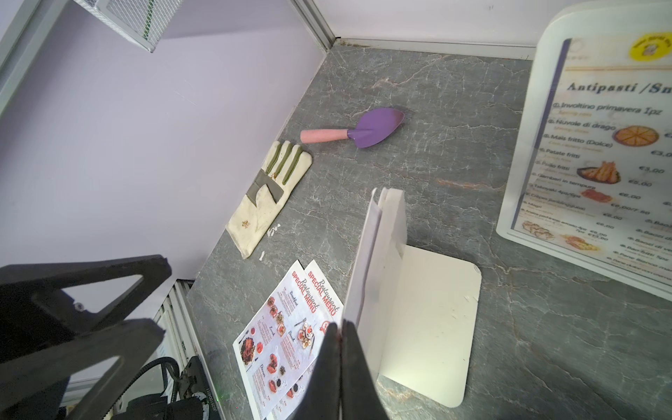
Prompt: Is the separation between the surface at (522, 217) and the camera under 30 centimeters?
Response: yes

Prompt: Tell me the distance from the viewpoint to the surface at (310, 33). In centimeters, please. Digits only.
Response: 58.8

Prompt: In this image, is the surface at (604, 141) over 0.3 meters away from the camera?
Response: no

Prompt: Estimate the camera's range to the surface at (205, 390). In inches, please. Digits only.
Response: 17.7

